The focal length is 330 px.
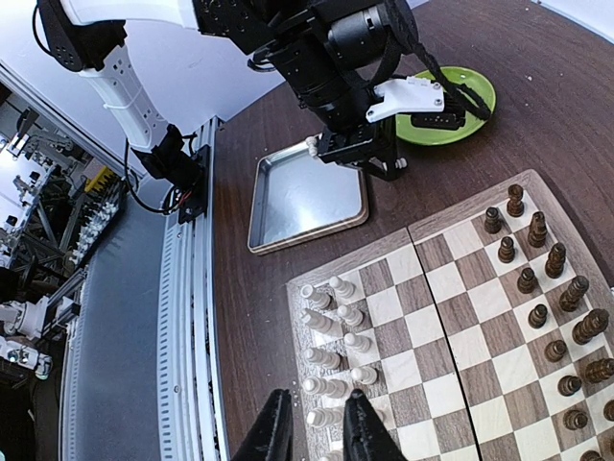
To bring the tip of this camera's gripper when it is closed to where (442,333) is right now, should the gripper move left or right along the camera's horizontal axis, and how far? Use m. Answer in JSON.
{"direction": "right", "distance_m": 0.105}

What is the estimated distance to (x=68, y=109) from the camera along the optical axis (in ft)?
2.02

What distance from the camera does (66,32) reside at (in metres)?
0.24

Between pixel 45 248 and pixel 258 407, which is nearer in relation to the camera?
pixel 258 407

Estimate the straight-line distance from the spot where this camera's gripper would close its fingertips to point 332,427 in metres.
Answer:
0.20

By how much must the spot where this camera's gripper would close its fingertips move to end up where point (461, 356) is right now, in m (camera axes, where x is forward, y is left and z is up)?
(0.132, -0.116, -0.046)

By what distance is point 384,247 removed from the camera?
31.1cm

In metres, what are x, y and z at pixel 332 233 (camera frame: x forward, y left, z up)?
(0.386, -0.024, -0.007)

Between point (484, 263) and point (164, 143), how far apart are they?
50.8 centimetres

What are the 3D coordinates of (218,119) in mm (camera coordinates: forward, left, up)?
(747, 229, 265)

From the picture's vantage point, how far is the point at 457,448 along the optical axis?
0.618 ft

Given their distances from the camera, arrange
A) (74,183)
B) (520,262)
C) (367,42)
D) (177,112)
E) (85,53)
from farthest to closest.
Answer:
1. (74,183)
2. (177,112)
3. (85,53)
4. (520,262)
5. (367,42)

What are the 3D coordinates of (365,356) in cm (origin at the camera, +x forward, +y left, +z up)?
(26.7, -4.6, -11.2)

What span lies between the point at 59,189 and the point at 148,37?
380.8 cm

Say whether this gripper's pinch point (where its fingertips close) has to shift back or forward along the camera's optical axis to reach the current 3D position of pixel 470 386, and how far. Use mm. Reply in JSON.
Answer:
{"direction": "forward", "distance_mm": 116}

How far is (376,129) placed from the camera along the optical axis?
0.29m

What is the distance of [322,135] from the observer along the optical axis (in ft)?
1.06

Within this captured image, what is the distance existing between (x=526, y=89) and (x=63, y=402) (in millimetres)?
1068

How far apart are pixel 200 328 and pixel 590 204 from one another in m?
0.49

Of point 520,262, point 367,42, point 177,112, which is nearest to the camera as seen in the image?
point 367,42

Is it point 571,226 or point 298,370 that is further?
point 298,370

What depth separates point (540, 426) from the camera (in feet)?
0.54

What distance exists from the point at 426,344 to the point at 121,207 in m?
0.82

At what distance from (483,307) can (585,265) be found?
0.10 meters

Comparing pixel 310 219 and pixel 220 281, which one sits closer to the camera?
pixel 310 219

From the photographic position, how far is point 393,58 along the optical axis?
21.4cm

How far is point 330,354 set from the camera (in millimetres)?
273
